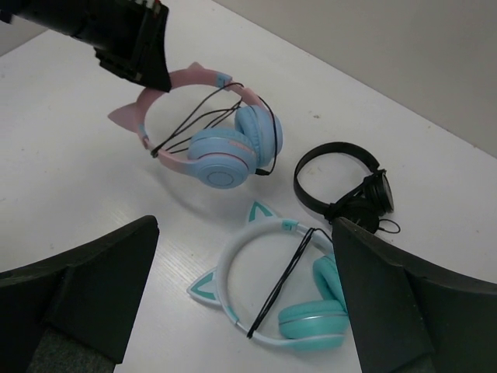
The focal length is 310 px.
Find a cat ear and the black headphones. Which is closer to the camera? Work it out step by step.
Cat ear: at (203, 291), depth ≈ 41.0 cm
Black headphones: at (368, 201), depth ≈ 46.5 cm
Compare the depths: 41.0 < 46.5
Closer to the camera: cat ear
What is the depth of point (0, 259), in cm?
43.1
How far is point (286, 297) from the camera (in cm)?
43.5
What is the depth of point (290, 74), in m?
0.643
